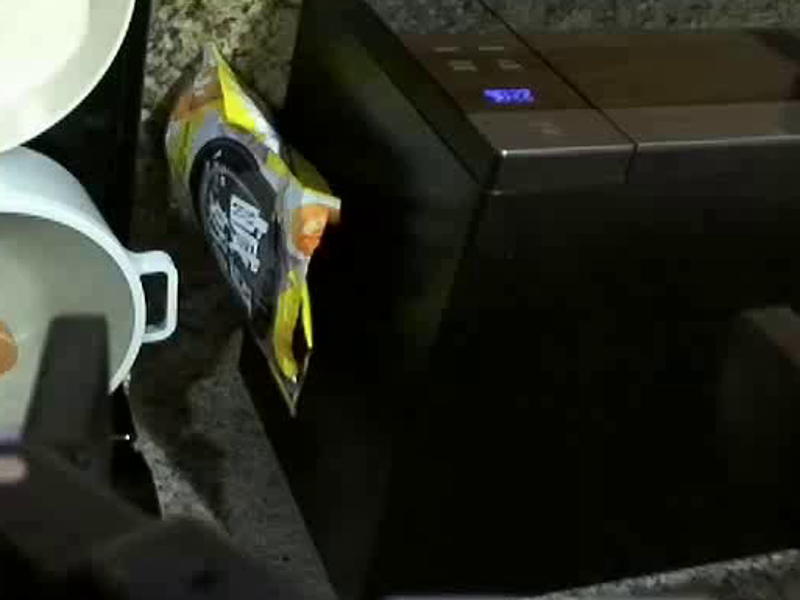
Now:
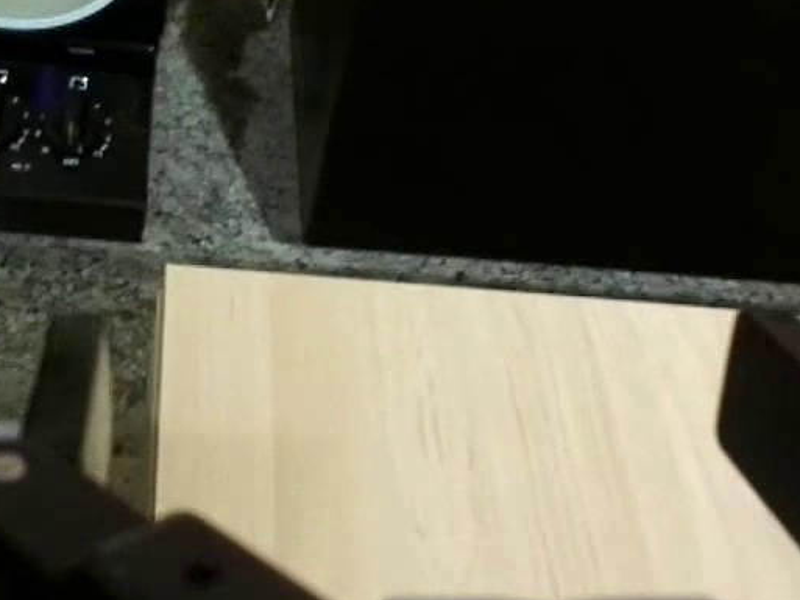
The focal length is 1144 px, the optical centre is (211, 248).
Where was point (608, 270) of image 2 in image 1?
[643, 574]
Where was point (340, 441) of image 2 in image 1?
out of view
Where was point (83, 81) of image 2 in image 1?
hidden
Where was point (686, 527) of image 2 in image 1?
out of view
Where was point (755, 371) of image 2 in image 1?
on the gripper
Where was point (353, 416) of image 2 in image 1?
out of view
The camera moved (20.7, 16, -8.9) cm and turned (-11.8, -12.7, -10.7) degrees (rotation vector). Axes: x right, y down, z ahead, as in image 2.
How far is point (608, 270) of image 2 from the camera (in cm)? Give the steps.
Same point in image 1: (643, 574)
Lens distortion: small
Without the rotation = (643, 574) rotated by (11.8, 12.7, 10.7) degrees = (881, 455)
Disparity in x = 881 - 608 = 273 px
Pixels from centre = 881 - 211 = 670 px
Depth = (focal length * move right - pixels from centre * move ahead) / disparity = (1144 * 20.7 - 670 * (-8.9)) / 273 = (23680.8 - (-5963)) / 273 = 29643.8 / 273 = 108.6 cm
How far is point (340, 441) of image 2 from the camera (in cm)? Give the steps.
Same point in image 1: out of view, so can't triangulate
Depth: about 65.8 cm
